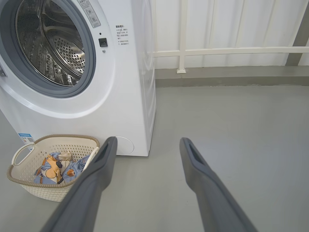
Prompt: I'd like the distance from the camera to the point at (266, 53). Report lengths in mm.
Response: Approximately 1162 mm.

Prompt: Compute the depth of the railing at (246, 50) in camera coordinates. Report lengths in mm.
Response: 1143 mm.

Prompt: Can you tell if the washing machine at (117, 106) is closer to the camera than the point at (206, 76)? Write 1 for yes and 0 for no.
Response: 1

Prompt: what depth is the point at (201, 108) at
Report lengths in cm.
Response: Approximately 95.3 cm.

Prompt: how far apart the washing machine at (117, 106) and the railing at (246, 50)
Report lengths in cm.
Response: Roughly 106.6 cm.

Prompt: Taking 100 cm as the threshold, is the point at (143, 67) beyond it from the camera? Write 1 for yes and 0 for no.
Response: 0

